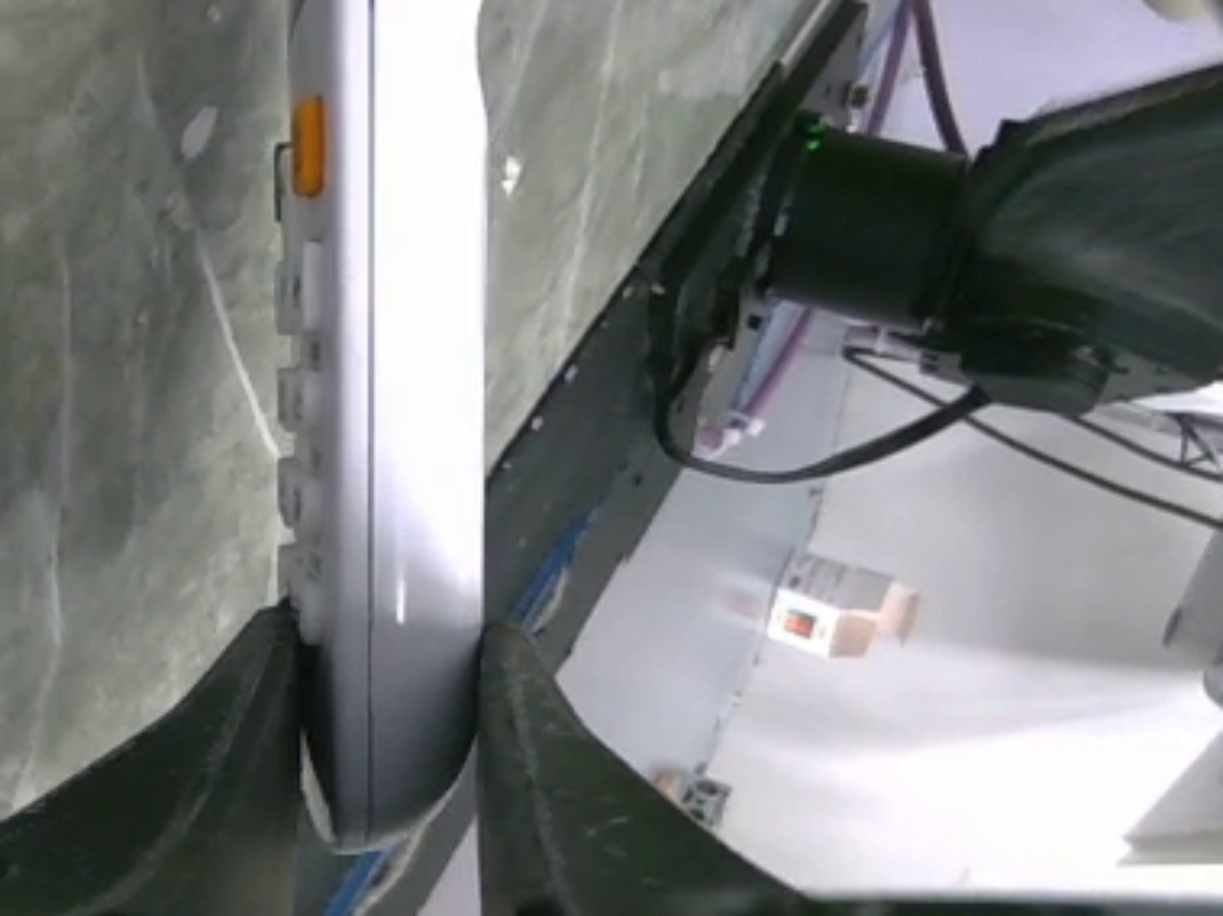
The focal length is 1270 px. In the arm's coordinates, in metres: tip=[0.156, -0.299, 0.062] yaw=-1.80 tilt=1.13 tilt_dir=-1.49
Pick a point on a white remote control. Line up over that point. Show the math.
White remote control: pixel (382, 166)
Spot straight below the gripper: (56, 525)
Error right in the image: about 0.004 m
Error up in the image: about 0.056 m
Image right, in the arm's axes = (cos(yaw), sin(yaw)) = (cos(-1.80), sin(-1.80)) = (-0.227, -0.974)
Image up, in the arm's axes = (-sin(yaw), cos(yaw)) = (0.974, -0.227)
Move = error right * image right + error up * image up = 0.004 * (-0.227, -0.974) + 0.056 * (0.974, -0.227) = (0.054, -0.017) m
Target = tip + move = (0.156, -0.299) + (0.054, -0.017) = (0.210, -0.316) m
Length of the move = sqrt(0.054^2 + (-0.017)^2) = 0.057 m
Lined up before the move (within 0.02 m)? 0.057 >= 0.02, so no
